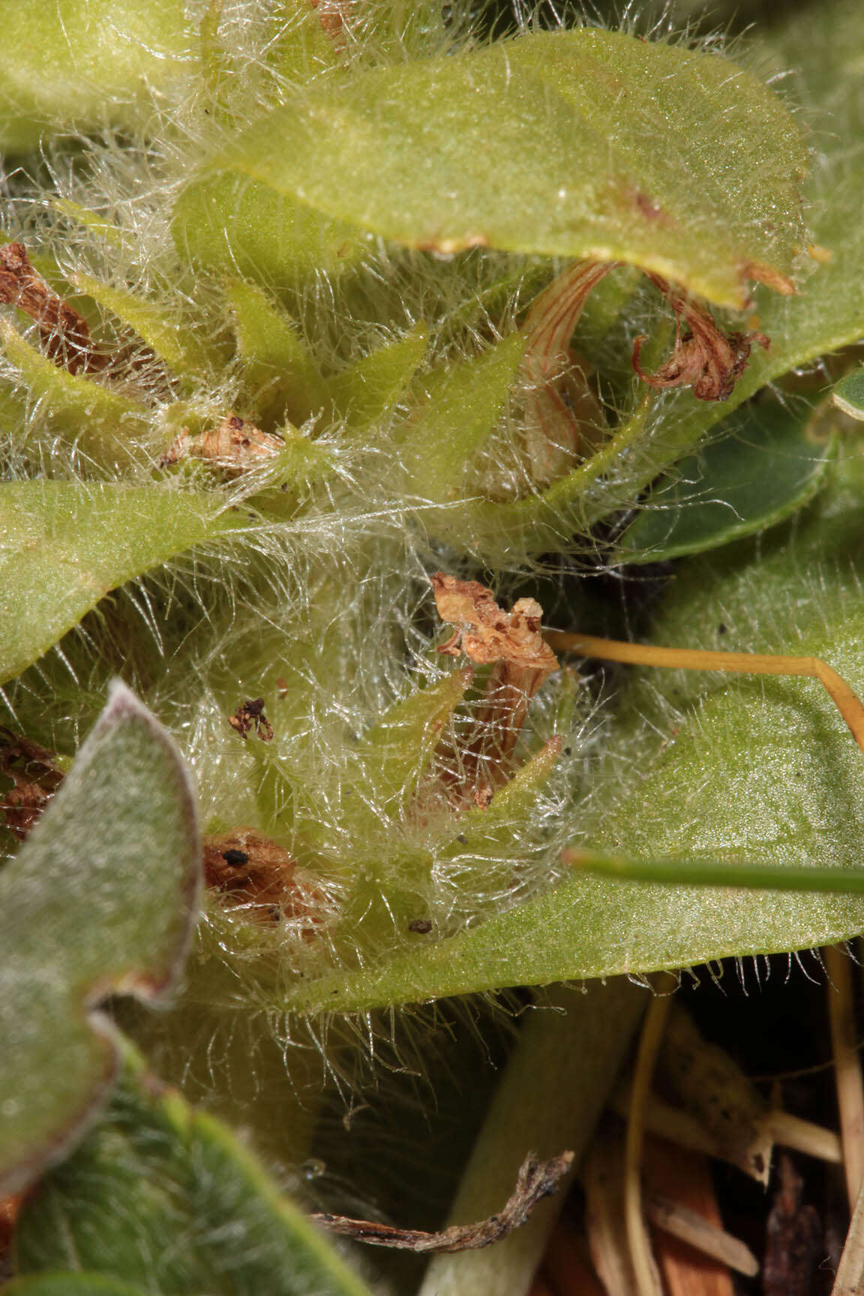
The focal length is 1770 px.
What's the depth to the green leaf at [553, 157]? Roughly is fine.
46 mm.
Give me the depth of the brown dried plant debris at [465, 1233]. Roughly is fine.
54 mm.
How far is the dried calyx at [504, 678] from me, looking through this camera? Roughly is fine.
58 mm.
Report the point-to-point distance between the brown dried plant debris at [465, 1233] and the dried calyx at [504, 678]. Roughly is fine.
17 mm.
